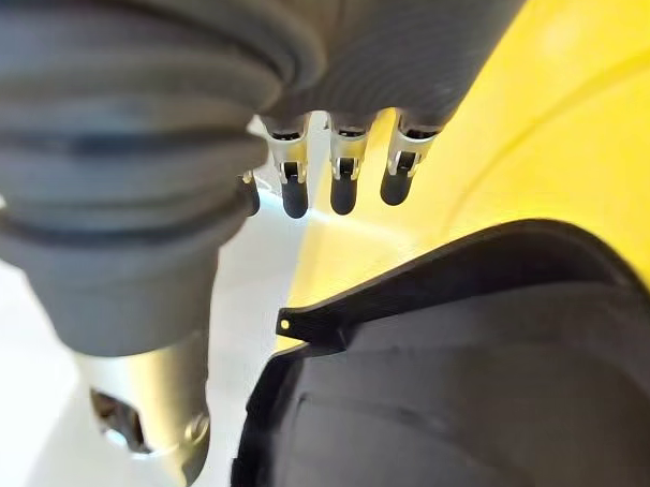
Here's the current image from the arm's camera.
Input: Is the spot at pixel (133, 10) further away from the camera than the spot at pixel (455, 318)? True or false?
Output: false
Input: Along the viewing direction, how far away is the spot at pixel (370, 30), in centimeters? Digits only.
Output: 6.8
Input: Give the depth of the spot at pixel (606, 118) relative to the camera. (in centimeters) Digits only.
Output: 24.2
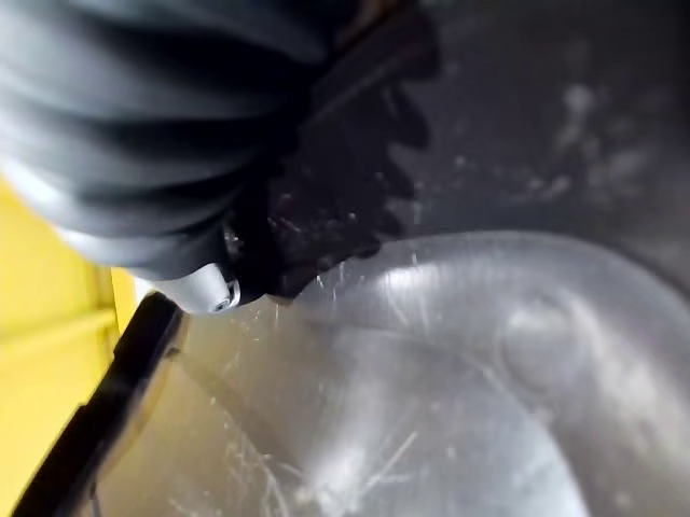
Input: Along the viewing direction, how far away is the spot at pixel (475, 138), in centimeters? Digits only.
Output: 9.5
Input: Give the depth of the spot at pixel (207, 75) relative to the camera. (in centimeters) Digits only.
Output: 7.6
